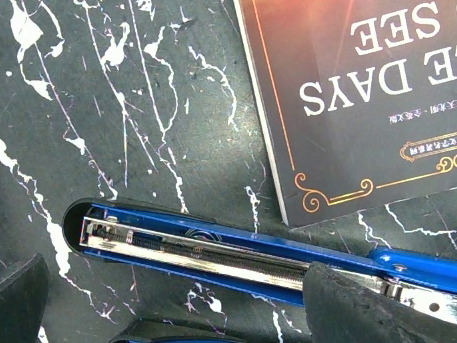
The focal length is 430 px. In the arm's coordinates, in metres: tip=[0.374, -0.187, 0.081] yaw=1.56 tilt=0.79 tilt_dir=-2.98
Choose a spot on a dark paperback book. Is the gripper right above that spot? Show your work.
Dark paperback book: at (432, 73)
Spot straight below the gripper: (188, 249)
Gap right in the picture ~ 0.098 m
Gap up in the picture ~ 0.073 m
Picture right, in the arm's axes = (cos(yaw), sin(yaw)) = (cos(1.56), sin(1.56)) = (0.011, 1.000)
Picture up, in the arm's axes = (-sin(yaw), cos(yaw)) = (-1.000, 0.011)
Move = gap right * picture right + gap up * picture up = 0.098 * (0.011, 1.000) + 0.073 * (-1.000, 0.011) = (-0.072, 0.099) m
New position = tip + move = (0.374, -0.187) + (-0.072, 0.099) = (0.302, -0.088) m
Distance to move = sqrt((-0.072)**2 + 0.099**2) = 0.122 m
Lined up (within 0.02 m)? 0.122 >= 0.02, so no
